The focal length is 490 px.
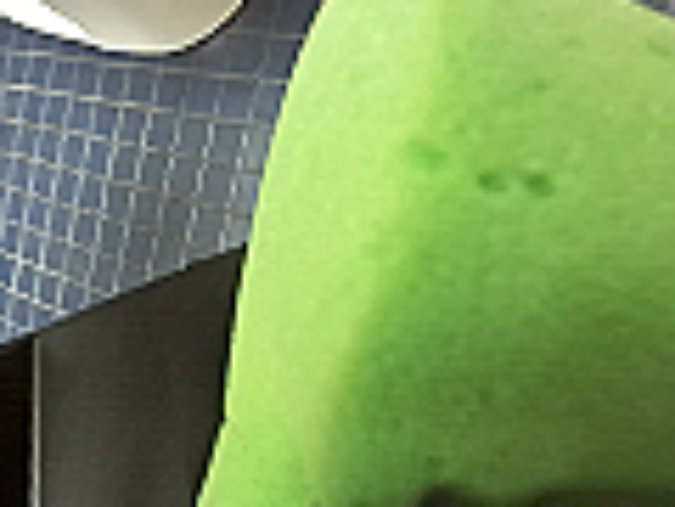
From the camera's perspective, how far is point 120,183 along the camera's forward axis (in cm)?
64.1

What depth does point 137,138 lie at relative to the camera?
0.63 meters

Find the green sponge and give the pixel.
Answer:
(503, 256)

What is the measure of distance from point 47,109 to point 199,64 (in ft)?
0.93

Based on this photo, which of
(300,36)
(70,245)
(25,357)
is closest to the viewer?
(25,357)

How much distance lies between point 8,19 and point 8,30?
0.02 meters

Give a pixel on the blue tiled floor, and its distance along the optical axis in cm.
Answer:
(75, 199), 67.1 cm

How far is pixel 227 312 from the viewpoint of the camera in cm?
26.5

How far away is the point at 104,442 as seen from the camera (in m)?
0.34

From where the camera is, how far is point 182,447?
0.31m

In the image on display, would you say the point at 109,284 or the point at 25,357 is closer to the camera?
the point at 25,357

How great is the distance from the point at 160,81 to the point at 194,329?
0.45 meters

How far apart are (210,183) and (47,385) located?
29.6 cm

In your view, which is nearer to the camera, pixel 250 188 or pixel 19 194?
pixel 250 188

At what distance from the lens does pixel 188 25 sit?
0.58m

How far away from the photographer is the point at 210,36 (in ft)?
1.92

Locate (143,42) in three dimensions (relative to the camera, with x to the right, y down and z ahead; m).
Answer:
(-0.241, -0.263, 0.590)

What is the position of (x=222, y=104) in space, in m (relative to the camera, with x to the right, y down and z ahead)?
(-0.138, -0.178, 0.577)

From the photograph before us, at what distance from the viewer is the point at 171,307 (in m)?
0.28
